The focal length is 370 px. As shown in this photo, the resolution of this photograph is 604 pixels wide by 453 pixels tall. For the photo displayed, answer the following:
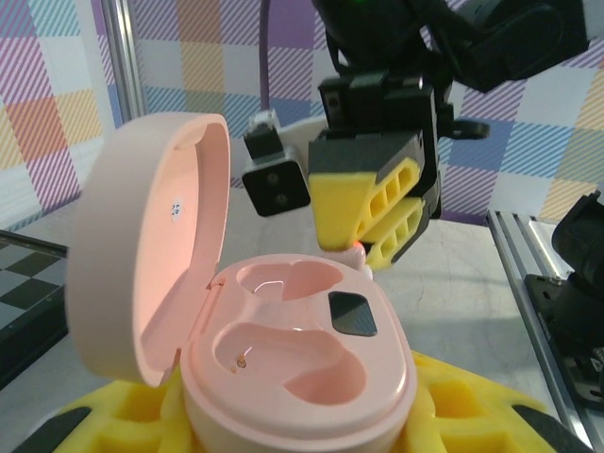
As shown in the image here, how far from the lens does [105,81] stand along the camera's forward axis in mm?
720

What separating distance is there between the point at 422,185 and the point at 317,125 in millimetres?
80

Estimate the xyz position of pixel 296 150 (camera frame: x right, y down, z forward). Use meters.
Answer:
(0.000, -0.053, 0.256)

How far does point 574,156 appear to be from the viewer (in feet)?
2.002

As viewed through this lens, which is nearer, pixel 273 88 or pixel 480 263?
pixel 480 263

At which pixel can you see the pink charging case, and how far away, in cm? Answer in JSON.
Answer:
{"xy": [311, 368], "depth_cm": 6.1}

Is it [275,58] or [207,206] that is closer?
[207,206]

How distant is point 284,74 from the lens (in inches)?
26.85

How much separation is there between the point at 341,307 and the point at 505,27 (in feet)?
0.761

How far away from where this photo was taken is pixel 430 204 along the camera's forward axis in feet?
0.704

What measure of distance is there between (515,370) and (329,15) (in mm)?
362

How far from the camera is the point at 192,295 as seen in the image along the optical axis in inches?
3.24

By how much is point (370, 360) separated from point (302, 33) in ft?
2.245

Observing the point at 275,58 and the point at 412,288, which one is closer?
the point at 412,288

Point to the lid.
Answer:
(151, 255)

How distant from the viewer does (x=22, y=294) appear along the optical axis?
0.368 m

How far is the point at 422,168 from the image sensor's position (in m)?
0.196

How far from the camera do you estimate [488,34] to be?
0.227 meters

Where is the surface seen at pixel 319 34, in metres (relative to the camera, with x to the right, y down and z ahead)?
(0.039, -0.333, 0.636)
